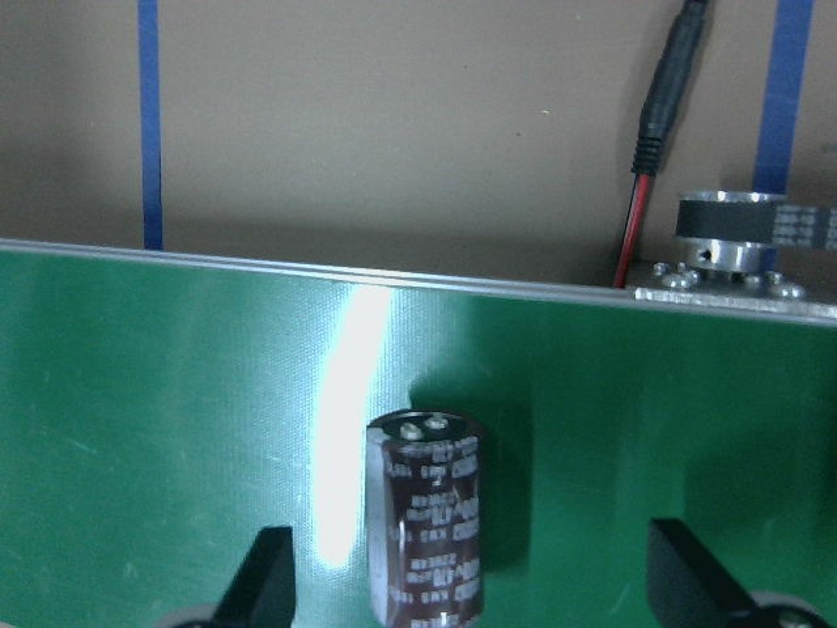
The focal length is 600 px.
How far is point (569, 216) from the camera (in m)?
0.213
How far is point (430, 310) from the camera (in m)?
0.165
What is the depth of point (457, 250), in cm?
22.7
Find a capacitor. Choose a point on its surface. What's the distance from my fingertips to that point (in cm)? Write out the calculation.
Where the fingertips would meet: pixel (467, 537), depth ≈ 16.0 cm
Capacitor: pixel (423, 454), depth ≈ 14.3 cm
Ahead = object depth - fingertip depth = 14.3 - 16.0 = -1.7 cm
Right of the fingertips ≈ -1.2 cm
Down from the fingertips ≈ -2.6 cm
Distance = √(ahead² + right² + down²) = √((-1.7)² + (-1.2)² + (-2.6)²) = 3.3 cm
